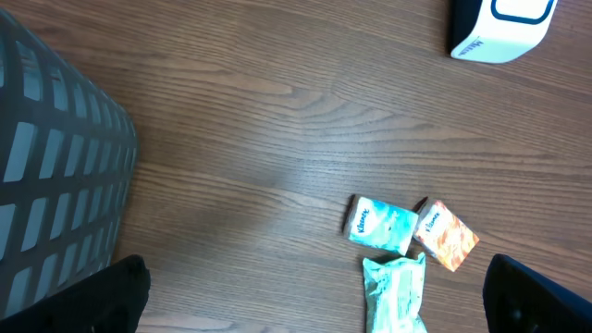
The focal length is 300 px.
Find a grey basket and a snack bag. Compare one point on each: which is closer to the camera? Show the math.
Grey basket: pixel (68, 141), depth ≈ 16.3 cm
Snack bag: pixel (393, 278), depth ≈ 34.8 cm
Compare the depths: 16.3 < 34.8
Answer: grey basket
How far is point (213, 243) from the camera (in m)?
0.35
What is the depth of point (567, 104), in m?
0.41
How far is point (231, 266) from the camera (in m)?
0.35
